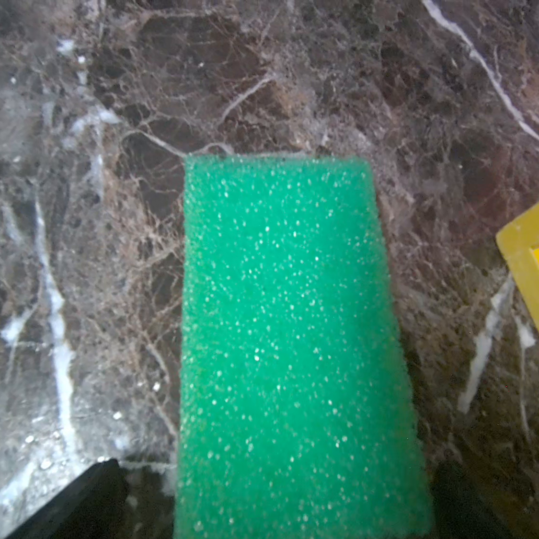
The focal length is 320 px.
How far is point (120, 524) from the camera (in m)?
0.095
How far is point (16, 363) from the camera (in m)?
0.107
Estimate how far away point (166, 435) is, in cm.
10.4
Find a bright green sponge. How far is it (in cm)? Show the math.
Position in the image: (291, 324)
Endpoints: (181, 360), (405, 362)
Apparent size = sqrt((405 - 181)**2 + (362 - 360)**2) = 224 px
Actual size ~ 8.1 cm
Depth = focal length * actual size / apparent size = 320 * 8.1 / 224 = 11.6 cm
